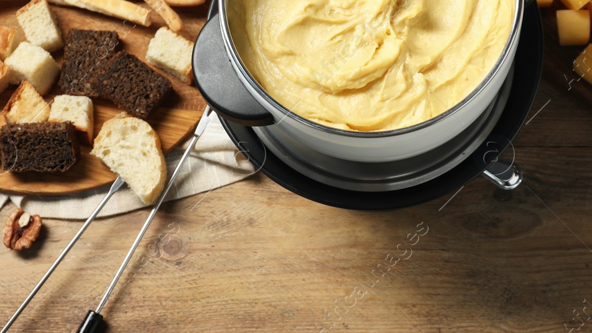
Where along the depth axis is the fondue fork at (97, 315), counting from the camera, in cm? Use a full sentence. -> The fondue fork at (97, 315) lies at roughly 56.8 cm from the camera.
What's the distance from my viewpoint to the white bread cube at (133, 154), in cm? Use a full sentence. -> Seen from the camera, the white bread cube at (133, 154) lies at a depth of 56.7 cm.
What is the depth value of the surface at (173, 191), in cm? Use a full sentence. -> The surface at (173, 191) has a depth from the camera of 58.2 cm.
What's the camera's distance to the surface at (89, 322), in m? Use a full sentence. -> The z-distance from the camera to the surface at (89, 322) is 0.564 m.
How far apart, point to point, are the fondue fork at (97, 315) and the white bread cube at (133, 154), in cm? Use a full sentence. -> The real-world distance between the fondue fork at (97, 315) and the white bread cube at (133, 154) is approximately 10.6 cm.
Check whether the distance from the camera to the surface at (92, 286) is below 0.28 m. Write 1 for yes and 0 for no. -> 0
